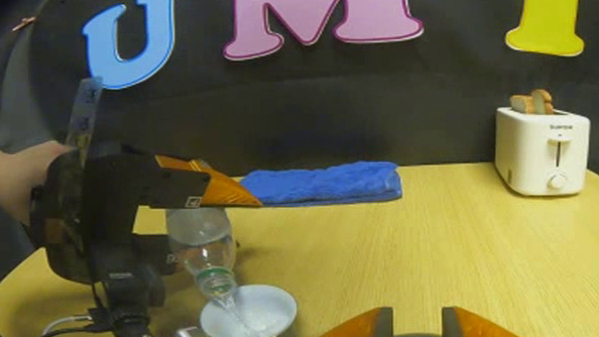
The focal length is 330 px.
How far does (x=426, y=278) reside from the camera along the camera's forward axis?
0.998ft

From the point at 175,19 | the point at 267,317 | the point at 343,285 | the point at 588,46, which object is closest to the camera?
the point at 267,317

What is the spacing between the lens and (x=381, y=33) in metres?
0.561

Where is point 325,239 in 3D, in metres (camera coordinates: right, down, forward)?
(0.034, 0.113, 0.447)

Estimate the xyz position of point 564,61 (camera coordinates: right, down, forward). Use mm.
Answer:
(503, -273, 455)

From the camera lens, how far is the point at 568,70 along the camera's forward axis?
0.459m

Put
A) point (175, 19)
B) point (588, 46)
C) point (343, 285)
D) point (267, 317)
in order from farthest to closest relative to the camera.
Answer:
point (175, 19)
point (588, 46)
point (343, 285)
point (267, 317)

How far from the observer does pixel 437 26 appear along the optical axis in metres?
0.525

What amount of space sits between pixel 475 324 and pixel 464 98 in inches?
23.39

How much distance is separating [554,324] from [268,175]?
652 mm

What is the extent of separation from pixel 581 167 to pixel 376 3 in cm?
50.7

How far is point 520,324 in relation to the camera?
0.192m

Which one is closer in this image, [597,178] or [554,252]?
[554,252]

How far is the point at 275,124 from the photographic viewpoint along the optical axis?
708mm

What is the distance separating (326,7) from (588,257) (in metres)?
0.645

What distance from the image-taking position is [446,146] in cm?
63.5

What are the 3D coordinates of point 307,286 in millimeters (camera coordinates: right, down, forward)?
(2, 147, 342)

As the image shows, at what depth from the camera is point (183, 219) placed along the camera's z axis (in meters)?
0.278

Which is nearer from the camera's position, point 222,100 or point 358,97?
point 358,97

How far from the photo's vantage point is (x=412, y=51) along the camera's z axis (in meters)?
0.563

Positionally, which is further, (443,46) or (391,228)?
(443,46)

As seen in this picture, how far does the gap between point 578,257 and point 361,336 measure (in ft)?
1.047

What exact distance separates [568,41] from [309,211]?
642 millimetres
